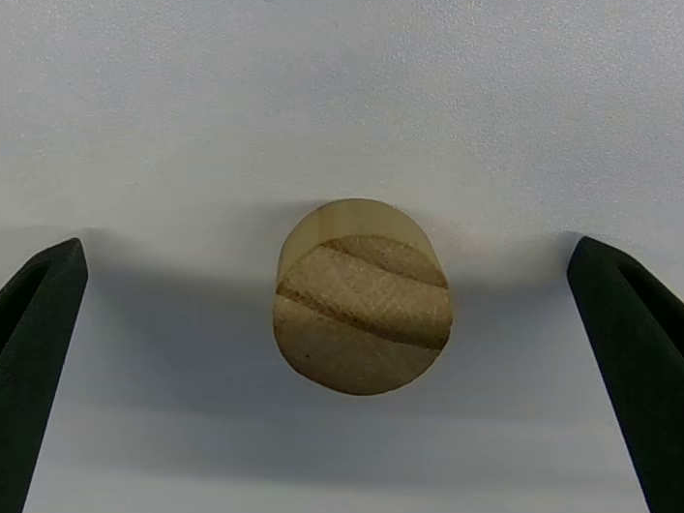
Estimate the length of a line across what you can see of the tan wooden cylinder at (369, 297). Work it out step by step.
Real size ≈ 2.9 cm
Edge pixels: (276, 286), (451, 307)
Apparent size = sqrt((451 - 276)^2 + (307 - 286)^2) = 176 px
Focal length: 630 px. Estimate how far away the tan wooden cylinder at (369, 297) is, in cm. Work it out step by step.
Depth = focal length * real size / apparent size = 630 * 2.9 / 176 = 10.4 cm
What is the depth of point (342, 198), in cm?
13.4
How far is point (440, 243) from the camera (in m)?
0.137
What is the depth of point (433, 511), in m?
0.165
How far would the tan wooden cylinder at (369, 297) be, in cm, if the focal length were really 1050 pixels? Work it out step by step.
Depth = focal length * real size / apparent size = 1050 * 2.9 / 176 = 17.3 cm
